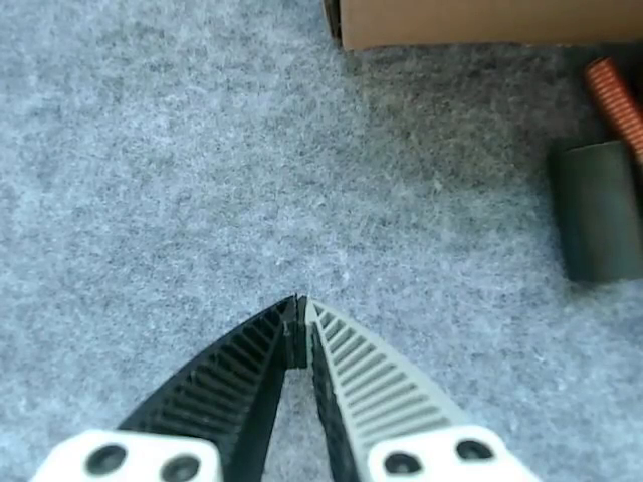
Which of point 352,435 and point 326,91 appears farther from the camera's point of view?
point 326,91

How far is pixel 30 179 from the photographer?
0.130 metres

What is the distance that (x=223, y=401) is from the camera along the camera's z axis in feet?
0.288

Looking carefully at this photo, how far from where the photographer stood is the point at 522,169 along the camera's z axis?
0.400ft

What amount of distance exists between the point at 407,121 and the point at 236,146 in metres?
0.048

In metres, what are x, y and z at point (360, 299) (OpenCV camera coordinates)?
(0.011, 0.017, 0.125)

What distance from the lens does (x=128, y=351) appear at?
129mm

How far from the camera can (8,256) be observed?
0.429ft

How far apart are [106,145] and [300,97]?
5.6 centimetres

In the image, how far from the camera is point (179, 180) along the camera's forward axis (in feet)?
0.418

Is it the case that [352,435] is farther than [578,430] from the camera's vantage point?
No

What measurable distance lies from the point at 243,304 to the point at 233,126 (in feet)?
0.165

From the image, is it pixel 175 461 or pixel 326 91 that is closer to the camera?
pixel 175 461

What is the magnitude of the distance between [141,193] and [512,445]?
0.124 metres

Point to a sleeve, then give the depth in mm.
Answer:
(599, 210), 107 mm

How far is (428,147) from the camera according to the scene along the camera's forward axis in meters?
0.123

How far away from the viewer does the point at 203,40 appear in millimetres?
127

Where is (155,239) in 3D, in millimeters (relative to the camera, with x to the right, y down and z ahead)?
(-47, 0, 128)
